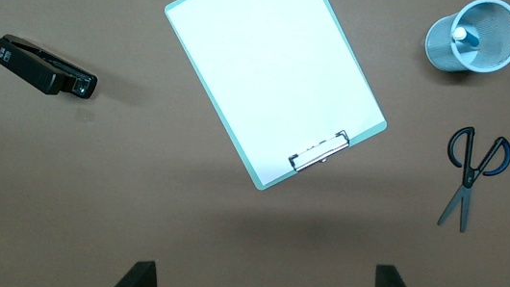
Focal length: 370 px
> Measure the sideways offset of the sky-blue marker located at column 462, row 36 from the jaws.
Right: 212 millimeters.
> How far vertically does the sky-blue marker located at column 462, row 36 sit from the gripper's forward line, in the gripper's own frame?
Up: 146 millimeters.
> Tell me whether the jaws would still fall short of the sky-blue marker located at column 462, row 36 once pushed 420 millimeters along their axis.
No.
